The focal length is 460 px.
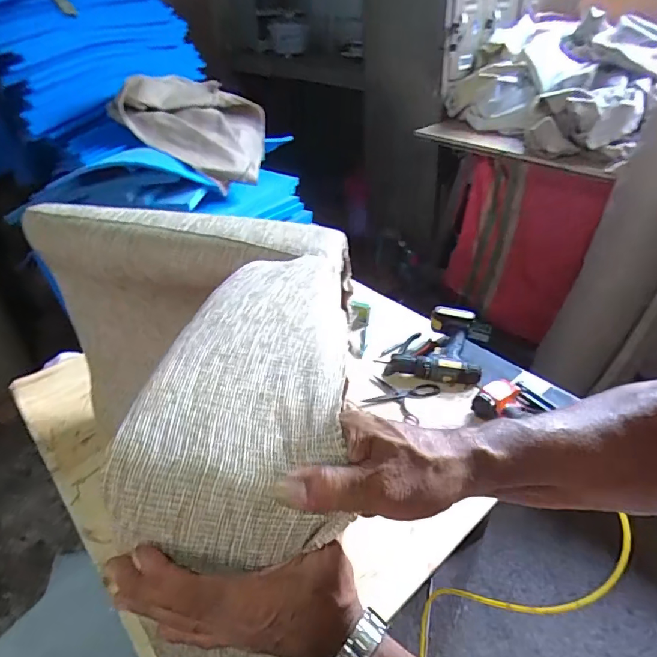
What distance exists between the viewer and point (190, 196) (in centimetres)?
134.6

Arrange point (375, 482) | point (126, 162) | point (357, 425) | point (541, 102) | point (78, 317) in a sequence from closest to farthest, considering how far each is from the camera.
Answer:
point (375, 482) < point (357, 425) < point (78, 317) < point (126, 162) < point (541, 102)

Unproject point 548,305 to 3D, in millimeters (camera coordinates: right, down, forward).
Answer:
(863, -89, 1795)

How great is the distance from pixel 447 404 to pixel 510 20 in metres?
1.71

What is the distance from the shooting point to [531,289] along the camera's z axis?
1.81 metres

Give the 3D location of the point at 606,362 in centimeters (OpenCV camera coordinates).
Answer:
(86.8, 10.6, 142.5)

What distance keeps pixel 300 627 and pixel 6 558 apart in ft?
4.36

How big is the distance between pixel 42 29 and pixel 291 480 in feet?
5.05

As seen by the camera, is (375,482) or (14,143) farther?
(14,143)

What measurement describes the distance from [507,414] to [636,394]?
0.66m

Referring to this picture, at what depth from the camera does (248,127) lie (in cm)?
150.1

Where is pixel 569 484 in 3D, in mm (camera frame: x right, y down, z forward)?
(161, 104, 305)

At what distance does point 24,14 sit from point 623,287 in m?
1.82

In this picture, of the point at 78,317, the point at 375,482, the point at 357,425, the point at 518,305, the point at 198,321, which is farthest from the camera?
the point at 518,305

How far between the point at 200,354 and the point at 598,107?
161.1cm

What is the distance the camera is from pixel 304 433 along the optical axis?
30.8cm

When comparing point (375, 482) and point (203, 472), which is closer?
point (375, 482)

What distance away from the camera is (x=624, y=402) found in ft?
1.06

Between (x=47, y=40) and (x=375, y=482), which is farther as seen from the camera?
(x=47, y=40)

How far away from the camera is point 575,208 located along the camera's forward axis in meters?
1.53

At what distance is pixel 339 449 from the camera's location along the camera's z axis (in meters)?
0.29

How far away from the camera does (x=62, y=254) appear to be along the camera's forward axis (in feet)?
2.31

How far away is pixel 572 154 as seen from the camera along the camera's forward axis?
1455mm
